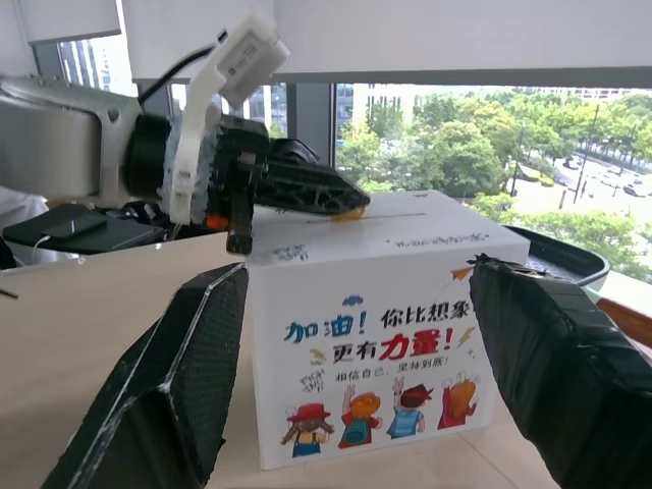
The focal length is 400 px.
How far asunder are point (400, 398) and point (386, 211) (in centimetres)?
12.3

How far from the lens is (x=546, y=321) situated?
6.8 cm

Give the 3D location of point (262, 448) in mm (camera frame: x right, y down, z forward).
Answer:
(-35, 132, 258)

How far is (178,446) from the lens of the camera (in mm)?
63

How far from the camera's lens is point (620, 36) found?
1.596ft

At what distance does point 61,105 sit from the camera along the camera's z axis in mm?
192

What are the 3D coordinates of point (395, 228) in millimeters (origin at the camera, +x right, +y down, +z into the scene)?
(48, -9, 243)

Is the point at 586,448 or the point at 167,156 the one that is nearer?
the point at 586,448

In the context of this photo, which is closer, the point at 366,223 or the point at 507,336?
the point at 507,336

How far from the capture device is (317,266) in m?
0.203

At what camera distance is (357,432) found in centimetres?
26.8

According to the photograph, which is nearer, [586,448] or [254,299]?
[586,448]

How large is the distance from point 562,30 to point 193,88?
0.555 meters

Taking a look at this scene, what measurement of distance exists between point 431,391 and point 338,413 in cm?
6.3

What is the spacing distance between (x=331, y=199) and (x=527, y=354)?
0.175 meters

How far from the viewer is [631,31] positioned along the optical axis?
1.576ft

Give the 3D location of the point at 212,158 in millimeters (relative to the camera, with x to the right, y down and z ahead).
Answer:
(-54, -44, 210)

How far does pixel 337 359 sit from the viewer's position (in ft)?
0.750

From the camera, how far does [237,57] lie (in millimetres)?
194

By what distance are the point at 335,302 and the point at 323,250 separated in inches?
1.10

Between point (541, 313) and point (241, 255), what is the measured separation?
0.150 meters
